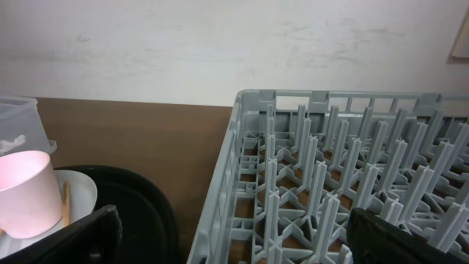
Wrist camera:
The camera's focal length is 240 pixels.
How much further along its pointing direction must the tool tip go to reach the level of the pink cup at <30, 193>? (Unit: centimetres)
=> 12.8 centimetres.
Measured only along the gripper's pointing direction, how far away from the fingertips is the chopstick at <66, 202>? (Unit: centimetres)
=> 17.5 centimetres.
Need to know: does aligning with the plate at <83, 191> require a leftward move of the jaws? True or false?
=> True.
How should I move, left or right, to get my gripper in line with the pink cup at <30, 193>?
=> Left.
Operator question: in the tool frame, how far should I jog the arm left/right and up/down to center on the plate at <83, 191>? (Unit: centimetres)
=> 21.9 centimetres left, 15.2 centimetres down.
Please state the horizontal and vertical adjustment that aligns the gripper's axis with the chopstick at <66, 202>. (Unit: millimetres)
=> 225 millimetres left, 147 millimetres down.
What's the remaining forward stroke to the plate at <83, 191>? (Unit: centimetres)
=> 20.4 centimetres.
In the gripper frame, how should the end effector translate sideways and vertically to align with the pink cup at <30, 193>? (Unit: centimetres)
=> 21.7 centimetres left, 9.4 centimetres down.
